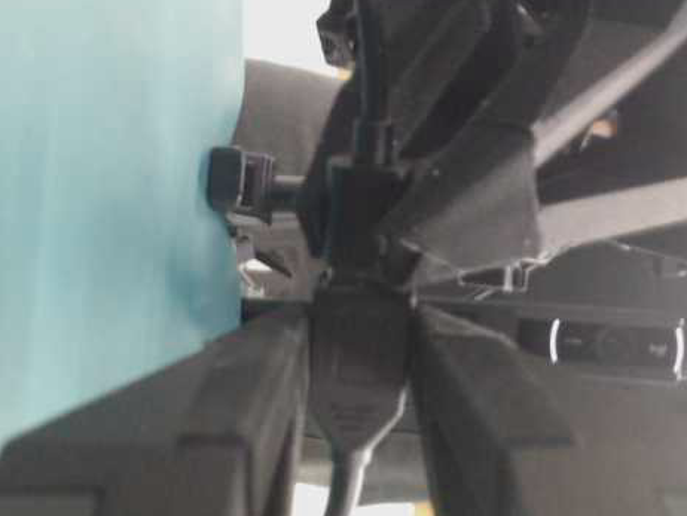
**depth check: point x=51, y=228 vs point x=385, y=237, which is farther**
point x=51, y=228

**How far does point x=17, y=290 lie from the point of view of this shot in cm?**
36.4 cm

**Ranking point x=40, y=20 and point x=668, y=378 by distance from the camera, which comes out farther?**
point x=668, y=378

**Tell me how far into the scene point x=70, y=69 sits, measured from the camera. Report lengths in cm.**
39.0 cm

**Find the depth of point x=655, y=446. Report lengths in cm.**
8.3 cm

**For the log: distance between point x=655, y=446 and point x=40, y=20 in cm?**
33.8 cm

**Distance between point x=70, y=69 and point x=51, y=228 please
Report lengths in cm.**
6.7 cm

